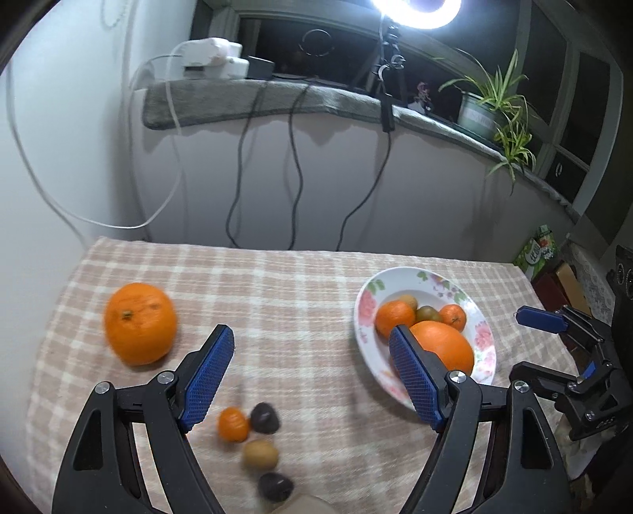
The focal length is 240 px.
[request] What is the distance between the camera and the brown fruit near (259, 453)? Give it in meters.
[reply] 0.127
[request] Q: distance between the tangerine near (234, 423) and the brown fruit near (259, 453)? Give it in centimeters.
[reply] 2.9
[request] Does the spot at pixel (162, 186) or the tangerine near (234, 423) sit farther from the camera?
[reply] spot at pixel (162, 186)
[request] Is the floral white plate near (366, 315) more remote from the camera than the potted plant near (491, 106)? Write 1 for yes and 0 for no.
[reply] 0
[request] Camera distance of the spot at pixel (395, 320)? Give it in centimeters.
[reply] 20.9
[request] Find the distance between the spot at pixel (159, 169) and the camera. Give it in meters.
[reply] 0.366
